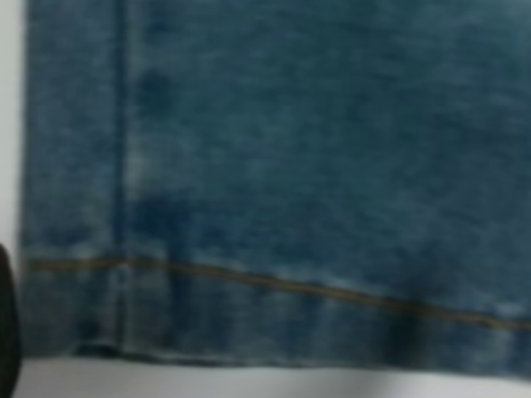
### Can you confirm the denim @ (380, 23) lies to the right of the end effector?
yes

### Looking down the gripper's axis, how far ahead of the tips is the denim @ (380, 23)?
around 4.3 cm

